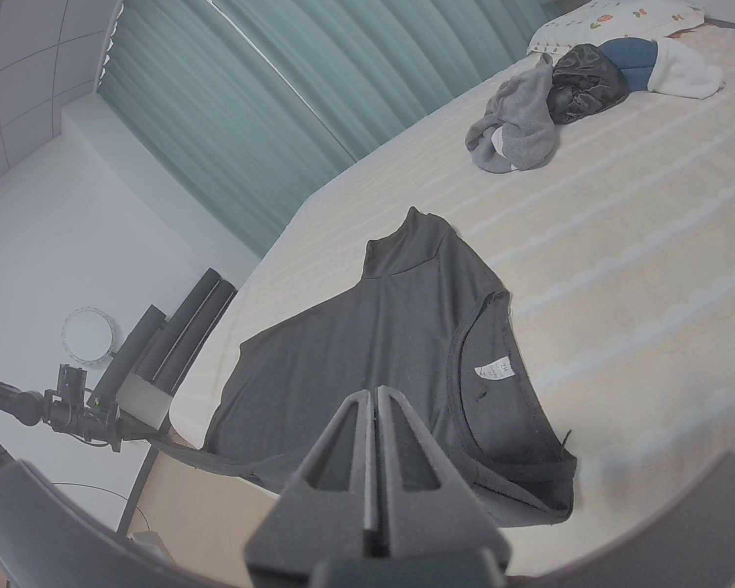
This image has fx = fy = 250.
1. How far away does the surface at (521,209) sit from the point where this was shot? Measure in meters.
around 0.304 m
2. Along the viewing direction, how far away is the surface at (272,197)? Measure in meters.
around 2.053 m
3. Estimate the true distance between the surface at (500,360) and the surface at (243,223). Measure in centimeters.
around 268.2 cm
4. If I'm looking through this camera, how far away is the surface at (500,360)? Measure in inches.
around 8.5 in
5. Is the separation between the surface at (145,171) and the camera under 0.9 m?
no
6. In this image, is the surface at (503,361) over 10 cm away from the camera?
yes
